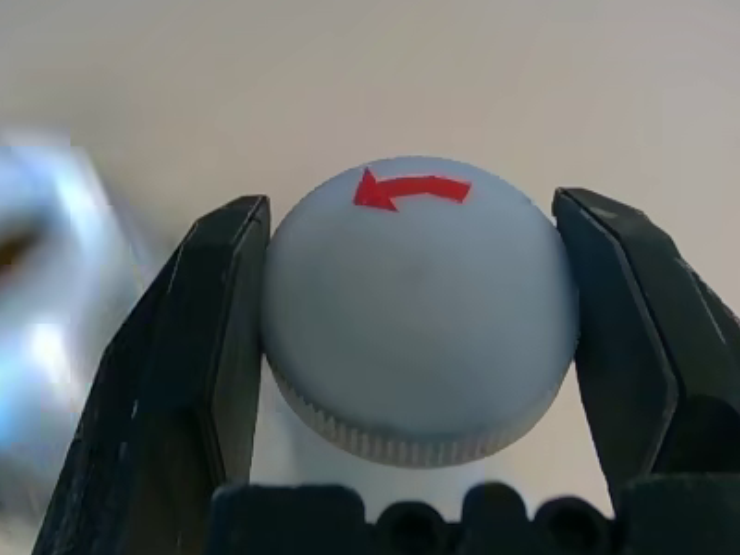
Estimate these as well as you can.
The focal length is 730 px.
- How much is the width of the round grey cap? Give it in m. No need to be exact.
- Roughly 0.05 m.
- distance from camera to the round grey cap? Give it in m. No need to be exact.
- Roughly 0.11 m.
